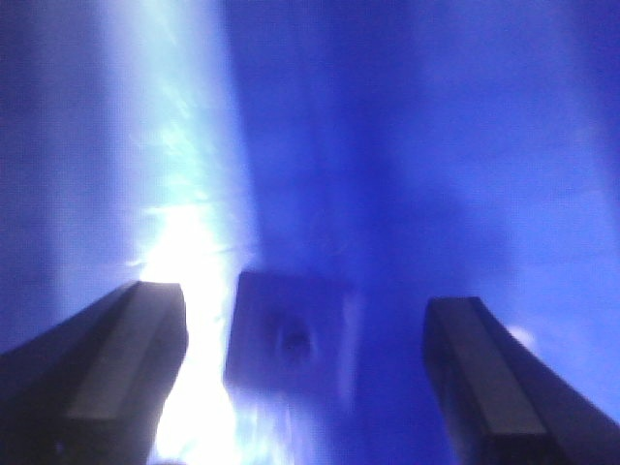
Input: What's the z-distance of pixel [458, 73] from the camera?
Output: 25.4 cm.
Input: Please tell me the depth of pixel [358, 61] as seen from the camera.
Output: 25.3 cm.
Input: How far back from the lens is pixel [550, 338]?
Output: 23.3 cm.
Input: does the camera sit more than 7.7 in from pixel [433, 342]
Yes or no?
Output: No.
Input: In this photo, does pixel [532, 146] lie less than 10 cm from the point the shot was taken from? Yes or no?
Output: No.
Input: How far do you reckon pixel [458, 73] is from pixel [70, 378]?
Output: 23.6 cm.
